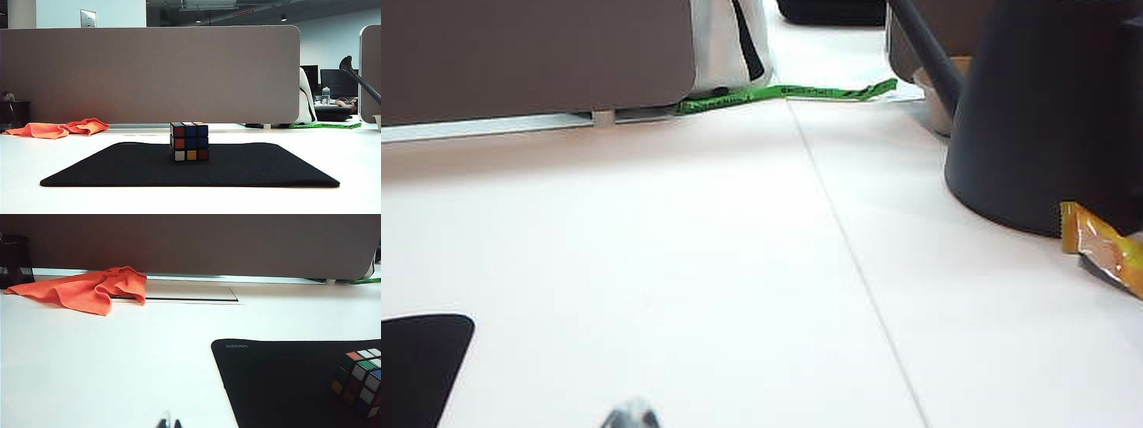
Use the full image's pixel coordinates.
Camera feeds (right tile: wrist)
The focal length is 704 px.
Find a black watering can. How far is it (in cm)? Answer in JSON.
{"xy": [1047, 95], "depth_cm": 47.8}
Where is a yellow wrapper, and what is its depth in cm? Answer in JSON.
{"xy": [1120, 254], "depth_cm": 44.9}
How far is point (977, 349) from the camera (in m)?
0.402
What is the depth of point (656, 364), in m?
0.409
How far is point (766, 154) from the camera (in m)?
0.655
